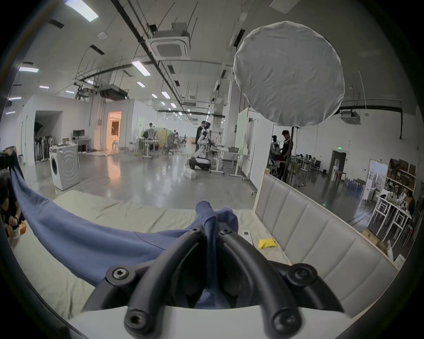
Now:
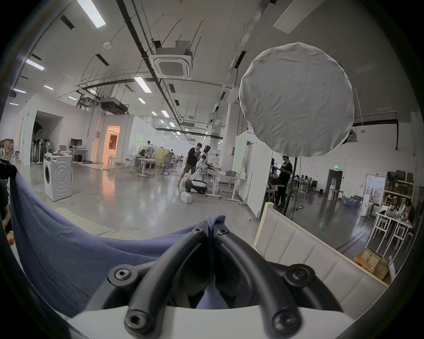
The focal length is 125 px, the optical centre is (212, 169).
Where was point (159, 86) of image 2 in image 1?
[158, 68]
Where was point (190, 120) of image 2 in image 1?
[192, 100]
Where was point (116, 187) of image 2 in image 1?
[122, 170]
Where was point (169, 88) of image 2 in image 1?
[168, 69]
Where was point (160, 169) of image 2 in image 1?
[164, 149]
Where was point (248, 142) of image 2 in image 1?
[250, 119]
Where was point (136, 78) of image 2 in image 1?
[133, 62]
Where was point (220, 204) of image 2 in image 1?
[224, 180]
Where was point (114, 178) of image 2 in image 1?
[119, 162]
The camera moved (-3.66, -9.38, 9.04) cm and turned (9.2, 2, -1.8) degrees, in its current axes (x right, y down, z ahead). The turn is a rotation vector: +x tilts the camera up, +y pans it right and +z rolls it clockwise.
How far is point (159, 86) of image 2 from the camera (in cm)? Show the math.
Match in image 1: (158, 68)
Lens distortion: too large to triangulate
Depth by eye ~ 379.5 cm
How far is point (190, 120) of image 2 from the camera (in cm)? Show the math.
Match in image 1: (192, 100)
Lens distortion: too large to triangulate
Depth by eye ~ 704.5 cm
